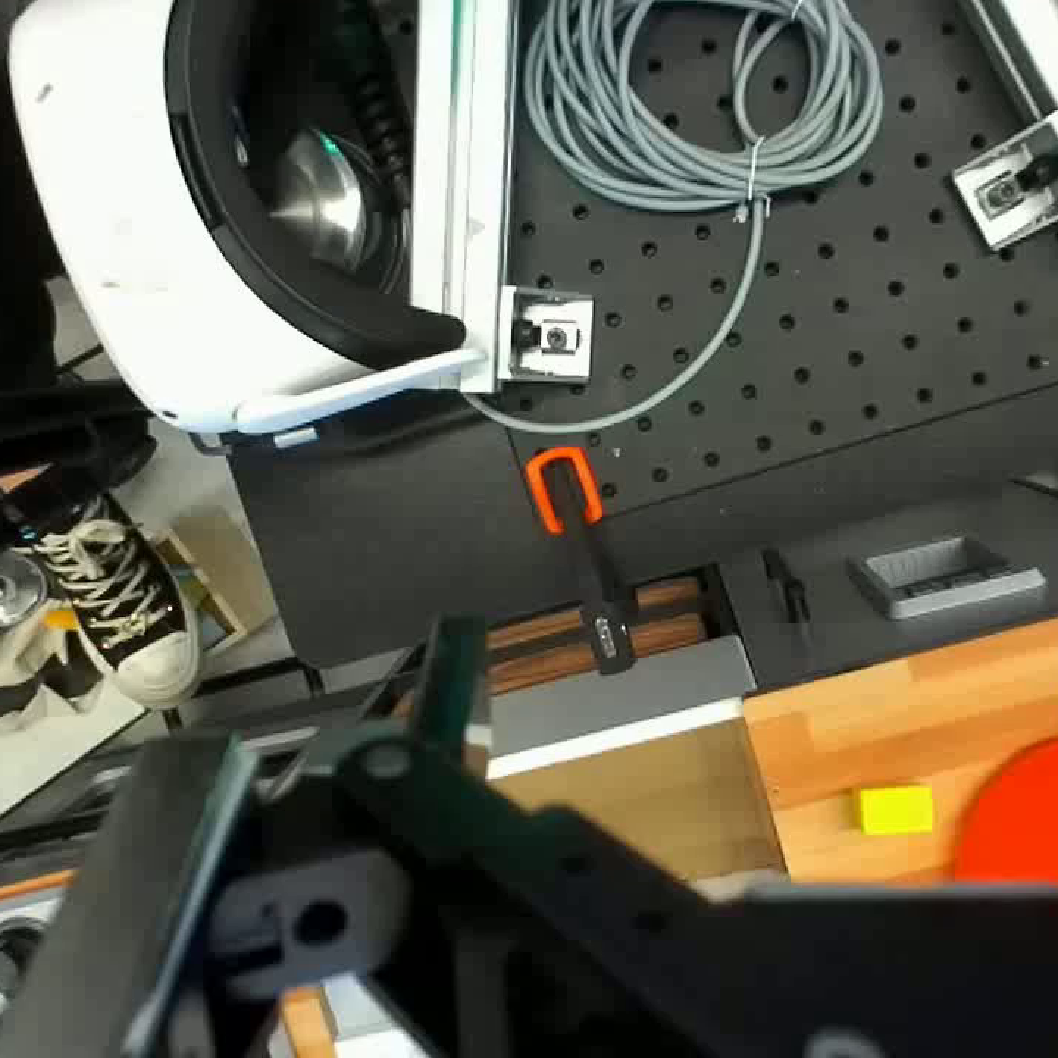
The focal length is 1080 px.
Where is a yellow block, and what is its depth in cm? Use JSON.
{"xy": [892, 805], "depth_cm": 66.1}
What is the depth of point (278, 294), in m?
0.411
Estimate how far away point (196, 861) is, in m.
0.094
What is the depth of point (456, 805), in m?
0.103
